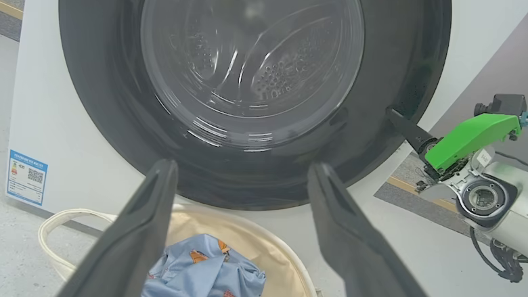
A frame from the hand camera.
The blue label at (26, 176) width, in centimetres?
approx. 7.3 centimetres
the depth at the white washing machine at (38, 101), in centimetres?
approx. 50.8 centimetres
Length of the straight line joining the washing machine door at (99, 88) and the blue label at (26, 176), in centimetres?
approx. 28.1 centimetres
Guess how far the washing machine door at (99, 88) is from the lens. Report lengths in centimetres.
approx. 45.3 centimetres
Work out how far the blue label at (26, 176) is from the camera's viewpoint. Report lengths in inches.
approx. 23.3 inches
